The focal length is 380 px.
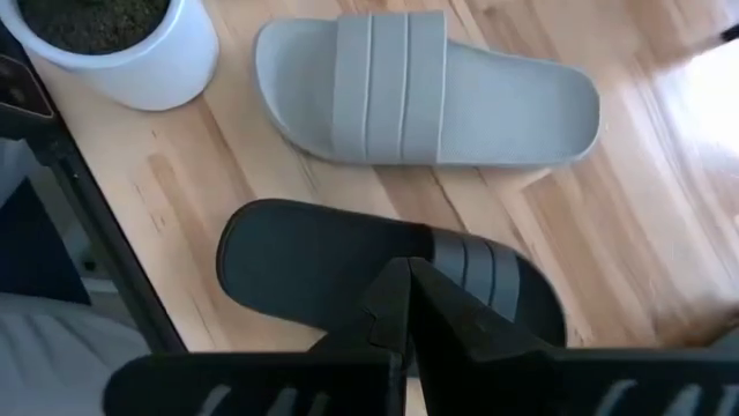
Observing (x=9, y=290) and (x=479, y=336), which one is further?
(x=9, y=290)

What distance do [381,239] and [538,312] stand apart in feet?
0.402

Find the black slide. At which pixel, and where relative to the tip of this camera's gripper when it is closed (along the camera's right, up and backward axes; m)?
(312, 260), offset (-0.055, -0.017, -0.149)

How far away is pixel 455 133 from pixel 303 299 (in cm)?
15.8

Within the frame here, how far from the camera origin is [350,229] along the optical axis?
26.1cm

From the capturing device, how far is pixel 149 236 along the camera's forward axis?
27.1 cm

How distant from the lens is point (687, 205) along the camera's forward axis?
0.324 m

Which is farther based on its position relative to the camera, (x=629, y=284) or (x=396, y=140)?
(x=629, y=284)

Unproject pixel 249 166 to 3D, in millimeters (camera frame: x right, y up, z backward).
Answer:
(-96, 32, -281)

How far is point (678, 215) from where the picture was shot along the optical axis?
1.059ft

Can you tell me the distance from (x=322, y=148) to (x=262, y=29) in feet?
0.301

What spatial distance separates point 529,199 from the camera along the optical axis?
30.7 cm

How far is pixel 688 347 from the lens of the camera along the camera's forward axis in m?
0.321

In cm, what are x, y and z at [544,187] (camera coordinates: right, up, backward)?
(13.8, 1.8, -30.8)

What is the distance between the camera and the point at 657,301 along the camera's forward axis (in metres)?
0.318

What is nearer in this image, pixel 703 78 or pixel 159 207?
pixel 159 207

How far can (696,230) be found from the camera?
1.065ft

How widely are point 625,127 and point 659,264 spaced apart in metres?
0.121
